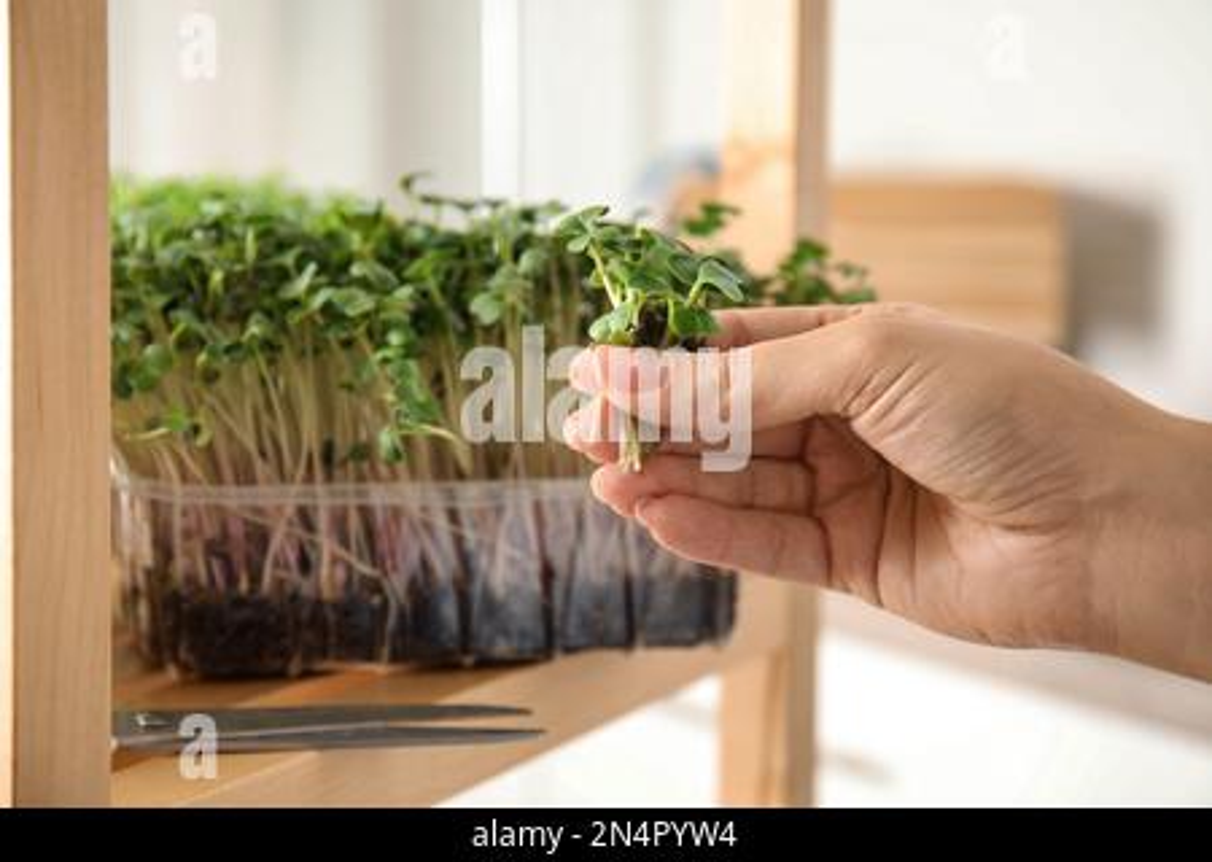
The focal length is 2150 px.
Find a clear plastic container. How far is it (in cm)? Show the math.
Location: (394, 575)
Edge pixels: (119, 564), (733, 585)
Apparent size = √((733 − 119)² + (585 − 564)²) = 614 px
Physical size ≈ 15.5 cm
Depth = focal length × physical size / apparent size = 2150 × 15.5 / 614 = 54.3 cm
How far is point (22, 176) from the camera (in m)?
0.430
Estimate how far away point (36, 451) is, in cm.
43.7
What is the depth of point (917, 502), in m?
0.562
